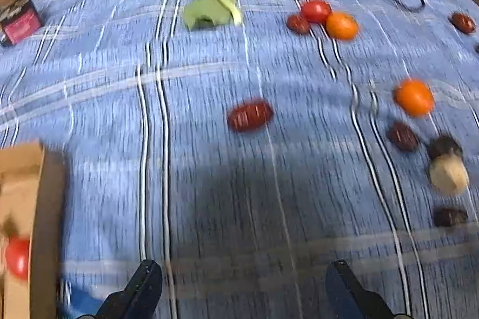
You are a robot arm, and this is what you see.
1. If someone viewed this photo upside down, would the tomato at (316, 11) look higher than the red date to them?
No.
2. Would the centre of the photo get closer to the tomato at (316, 11) if the tomato at (316, 11) were nudged slightly rightward?
No.
